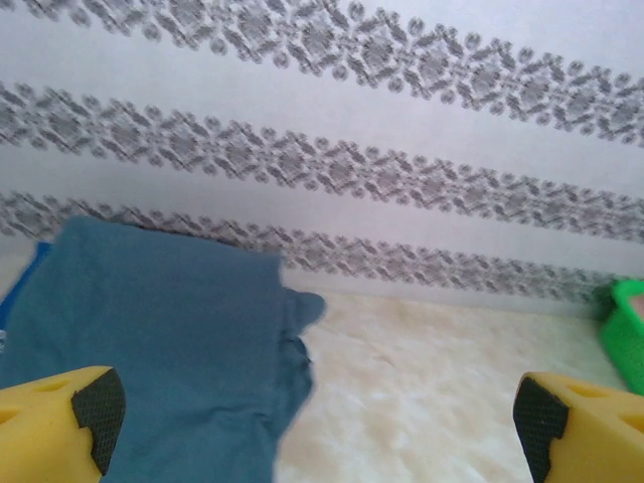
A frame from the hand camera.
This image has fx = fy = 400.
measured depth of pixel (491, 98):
42.1 centimetres
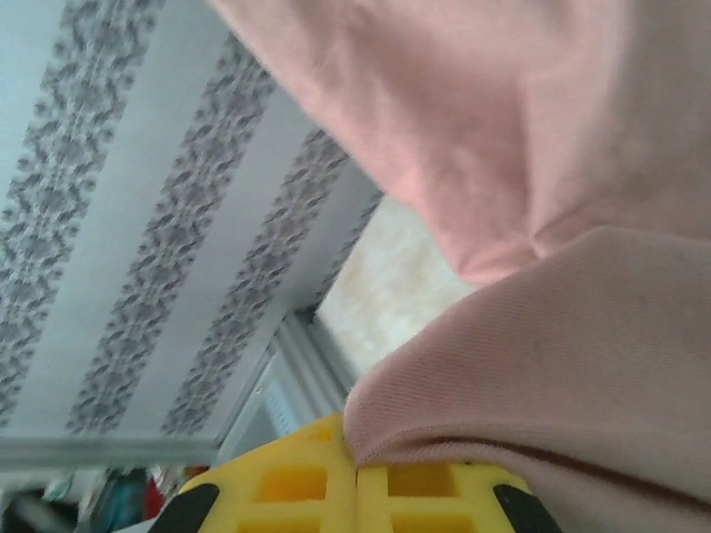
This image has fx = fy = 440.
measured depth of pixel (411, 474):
7.1 centimetres
